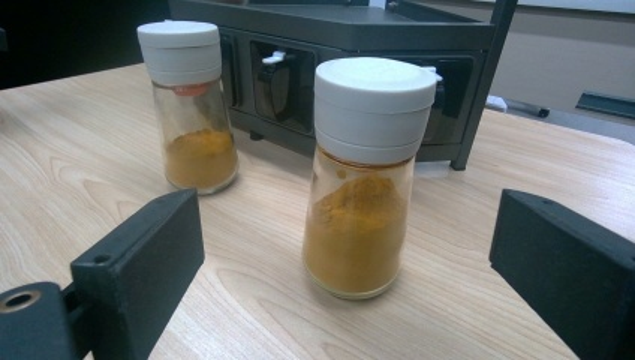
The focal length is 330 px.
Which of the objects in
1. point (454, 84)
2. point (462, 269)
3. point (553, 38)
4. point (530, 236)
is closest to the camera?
point (530, 236)

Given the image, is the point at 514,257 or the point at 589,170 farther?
the point at 589,170

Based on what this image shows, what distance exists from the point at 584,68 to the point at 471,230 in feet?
4.384

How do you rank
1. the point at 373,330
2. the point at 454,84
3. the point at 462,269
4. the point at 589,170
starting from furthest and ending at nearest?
1. the point at 589,170
2. the point at 454,84
3. the point at 462,269
4. the point at 373,330

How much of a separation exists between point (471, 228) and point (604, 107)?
1.360m

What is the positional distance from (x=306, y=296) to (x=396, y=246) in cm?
7.4

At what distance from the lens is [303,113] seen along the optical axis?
0.365 metres

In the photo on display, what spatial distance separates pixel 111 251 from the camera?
6.3 cm

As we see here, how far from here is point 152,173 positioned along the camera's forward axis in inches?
14.19

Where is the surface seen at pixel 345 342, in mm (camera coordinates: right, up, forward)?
(18, -104, 207)

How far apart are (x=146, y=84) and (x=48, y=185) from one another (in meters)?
0.323

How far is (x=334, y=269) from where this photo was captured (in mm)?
219

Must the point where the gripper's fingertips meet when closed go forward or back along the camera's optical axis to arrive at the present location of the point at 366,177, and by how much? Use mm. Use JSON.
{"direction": "forward", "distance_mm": 71}

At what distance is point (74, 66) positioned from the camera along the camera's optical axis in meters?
0.931

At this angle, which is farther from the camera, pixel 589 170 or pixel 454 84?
pixel 589 170

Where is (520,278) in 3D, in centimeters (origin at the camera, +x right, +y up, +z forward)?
(5.4, -2.6, 8.7)

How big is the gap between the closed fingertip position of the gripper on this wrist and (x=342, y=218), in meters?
0.089

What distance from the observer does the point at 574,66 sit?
4.025ft

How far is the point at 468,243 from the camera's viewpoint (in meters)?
0.287

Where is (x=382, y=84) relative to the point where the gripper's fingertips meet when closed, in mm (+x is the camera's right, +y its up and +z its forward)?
(23, 52, 44)

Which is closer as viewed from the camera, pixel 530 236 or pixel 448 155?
pixel 530 236

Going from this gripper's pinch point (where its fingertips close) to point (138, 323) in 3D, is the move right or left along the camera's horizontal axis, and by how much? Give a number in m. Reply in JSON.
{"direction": "left", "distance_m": 0.045}

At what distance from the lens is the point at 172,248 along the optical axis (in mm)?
79

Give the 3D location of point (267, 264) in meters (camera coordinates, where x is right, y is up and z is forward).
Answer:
(-0.039, -0.067, 0.259)

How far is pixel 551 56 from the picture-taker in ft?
4.117

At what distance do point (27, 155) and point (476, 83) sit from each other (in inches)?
20.15

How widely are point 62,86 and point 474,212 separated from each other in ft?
2.246
